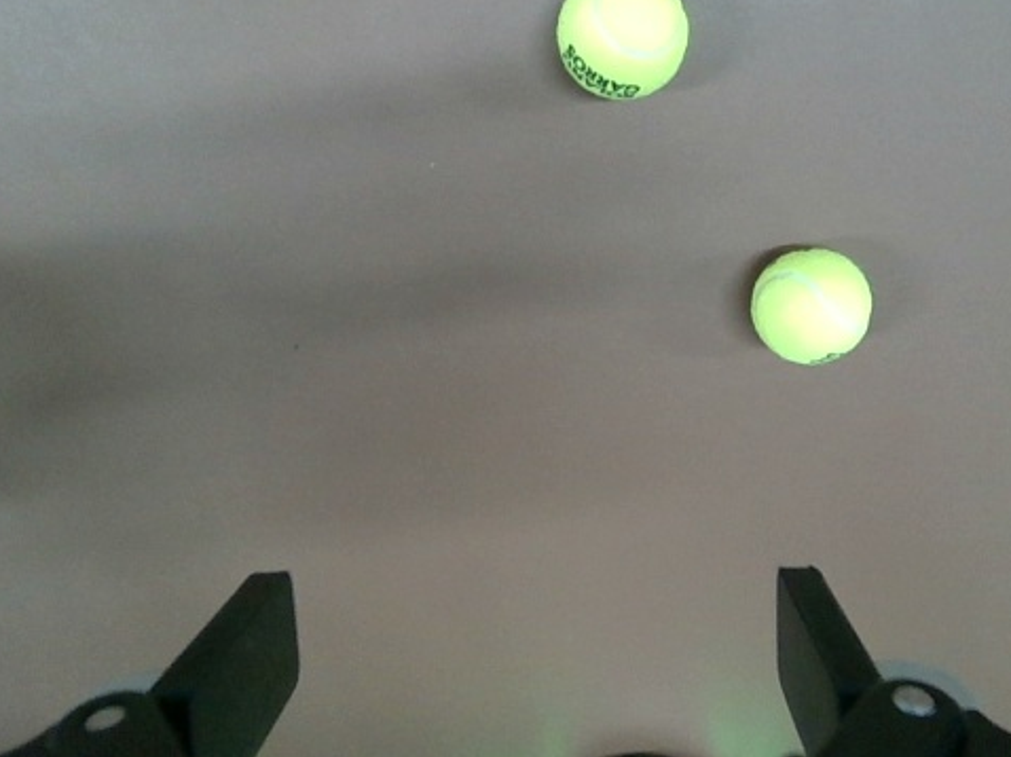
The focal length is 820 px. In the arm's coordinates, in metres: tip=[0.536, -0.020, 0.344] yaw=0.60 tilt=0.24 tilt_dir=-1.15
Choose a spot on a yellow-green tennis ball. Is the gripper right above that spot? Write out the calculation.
Yellow-green tennis ball: pixel (620, 20)
Spot straight below the gripper: (591, 188)
Error right in the image ~ 0.016 m
Error up in the image ~ 0.098 m
Image right, in the arm's axes = (cos(yaw), sin(yaw)) = (cos(0.60), sin(0.60)) = (0.825, 0.565)
Image up, in the arm's axes = (-sin(yaw), cos(yaw)) = (-0.565, 0.825)
Move = error right * image right + error up * image up = 0.016 * (0.825, 0.565) + 0.098 * (-0.565, 0.825) = (-0.042, 0.090) m
New position = tip + move = (0.536, -0.020) + (-0.042, 0.090) = (0.494, 0.070) m
Distance to move = sqrt((-0.042)**2 + 0.090**2) = 0.099 m
Lined up (within 0.02 m)? 0.099 >= 0.02, so no
